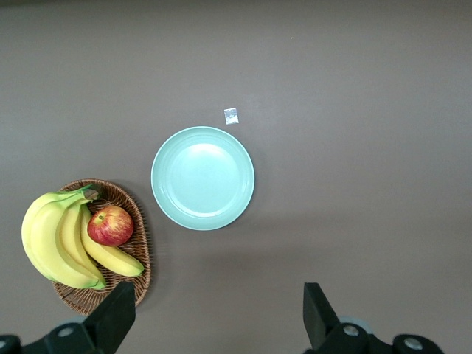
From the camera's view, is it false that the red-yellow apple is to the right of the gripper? Yes
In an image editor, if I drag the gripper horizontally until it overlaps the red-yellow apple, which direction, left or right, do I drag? Left
